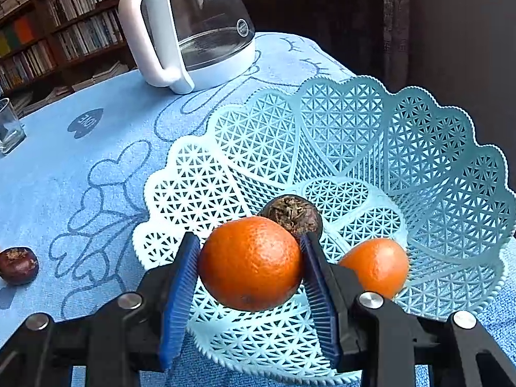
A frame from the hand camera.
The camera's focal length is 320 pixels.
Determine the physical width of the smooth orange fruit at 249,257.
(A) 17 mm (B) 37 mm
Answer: B
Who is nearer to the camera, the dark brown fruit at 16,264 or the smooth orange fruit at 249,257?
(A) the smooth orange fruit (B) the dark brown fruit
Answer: A
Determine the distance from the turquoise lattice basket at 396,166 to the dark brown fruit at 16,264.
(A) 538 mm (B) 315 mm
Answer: B
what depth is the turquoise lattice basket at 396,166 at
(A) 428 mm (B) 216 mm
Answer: B
